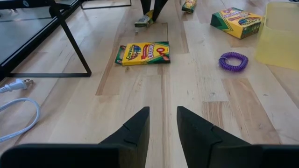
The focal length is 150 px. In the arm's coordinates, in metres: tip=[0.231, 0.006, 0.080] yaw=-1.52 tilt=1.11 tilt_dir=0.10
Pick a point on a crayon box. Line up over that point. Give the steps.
Crayon box: at (143, 52)
Spot straight below the gripper: (168, 157)
Gap right in the picture ≈ -0.036 m
Gap up in the picture ≈ 0.210 m
Picture right, in the arm's axes = (cos(yaw), sin(yaw)) = (cos(-1.52), sin(-1.52)) = (0.051, -0.999)
Picture up, in the arm's axes = (-sin(yaw), cos(yaw)) = (0.999, 0.051)
Move = gap right * picture right + gap up * picture up = -0.036 * (0.051, -0.999) + 0.210 * (0.999, 0.051) = (0.208, 0.047) m
Goal = tip + move = (0.231, 0.006) + (0.208, 0.047) = (0.439, 0.053) m
Distance to move = sqrt(0.208^2 + 0.047^2) = 0.213 m
Lined up before moving (within 0.02 m)? 0.213 >= 0.02, so no
